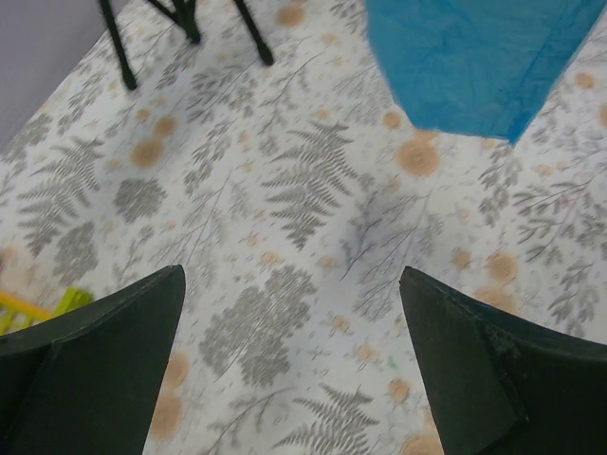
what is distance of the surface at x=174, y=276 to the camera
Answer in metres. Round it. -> 0.14 metres
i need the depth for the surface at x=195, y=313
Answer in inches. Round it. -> 15 inches
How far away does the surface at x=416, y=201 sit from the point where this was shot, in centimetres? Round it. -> 39 centimetres
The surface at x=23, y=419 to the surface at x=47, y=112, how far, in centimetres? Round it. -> 54 centimetres
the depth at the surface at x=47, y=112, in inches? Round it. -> 19 inches
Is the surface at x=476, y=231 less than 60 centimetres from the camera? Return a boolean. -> true
